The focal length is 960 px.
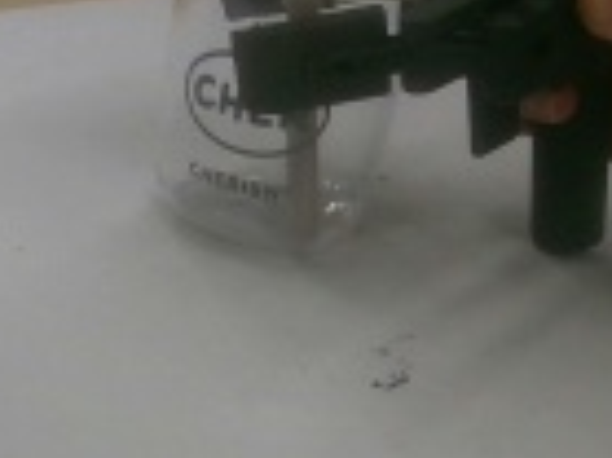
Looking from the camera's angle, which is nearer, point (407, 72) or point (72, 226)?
point (407, 72)

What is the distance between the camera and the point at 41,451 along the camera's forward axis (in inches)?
8.21

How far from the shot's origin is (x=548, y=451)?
0.814 feet

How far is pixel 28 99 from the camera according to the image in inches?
15.20

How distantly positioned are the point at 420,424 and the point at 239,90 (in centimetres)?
9.8

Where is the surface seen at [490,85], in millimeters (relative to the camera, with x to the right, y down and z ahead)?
(45, -36, 261)

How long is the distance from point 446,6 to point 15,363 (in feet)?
0.47

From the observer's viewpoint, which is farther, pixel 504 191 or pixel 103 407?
pixel 504 191

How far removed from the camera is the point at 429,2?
0.26 meters

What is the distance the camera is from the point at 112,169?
343 mm

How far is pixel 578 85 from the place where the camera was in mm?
295

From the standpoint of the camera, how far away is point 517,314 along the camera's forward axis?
30.5 cm

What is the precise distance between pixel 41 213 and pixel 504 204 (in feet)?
0.56

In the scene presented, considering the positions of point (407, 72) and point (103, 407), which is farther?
point (407, 72)

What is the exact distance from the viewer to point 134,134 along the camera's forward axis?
1.223 ft

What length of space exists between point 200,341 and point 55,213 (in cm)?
7.9

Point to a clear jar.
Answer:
(239,138)

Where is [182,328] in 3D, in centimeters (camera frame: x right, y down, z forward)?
(-3.5, 2.7, 26.3)
